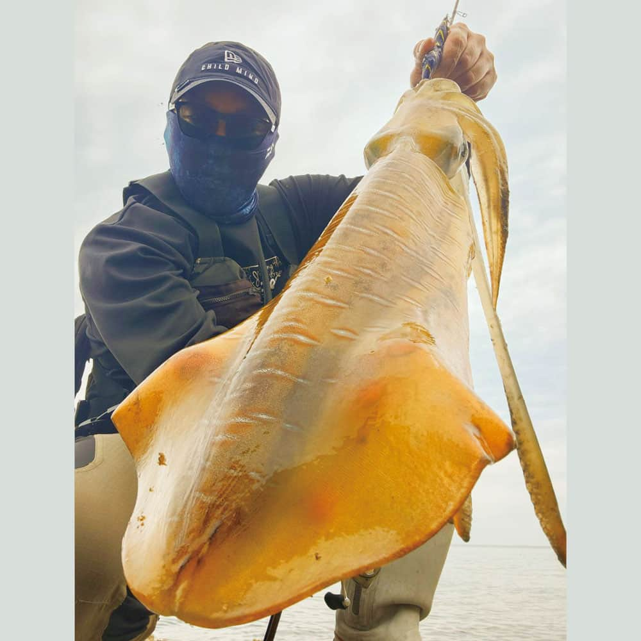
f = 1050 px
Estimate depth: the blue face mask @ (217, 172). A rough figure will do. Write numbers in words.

Six feet.

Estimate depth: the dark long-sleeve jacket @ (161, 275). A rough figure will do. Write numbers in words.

Five feet.

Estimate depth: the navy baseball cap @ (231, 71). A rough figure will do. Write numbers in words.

Six feet.

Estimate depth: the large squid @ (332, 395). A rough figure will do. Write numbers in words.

Three feet.

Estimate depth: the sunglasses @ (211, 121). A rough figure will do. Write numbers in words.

Six feet.

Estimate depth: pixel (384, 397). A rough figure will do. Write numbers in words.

Three feet.

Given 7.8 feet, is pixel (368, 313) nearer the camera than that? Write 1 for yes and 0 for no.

1

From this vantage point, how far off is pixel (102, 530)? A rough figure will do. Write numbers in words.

Five feet.

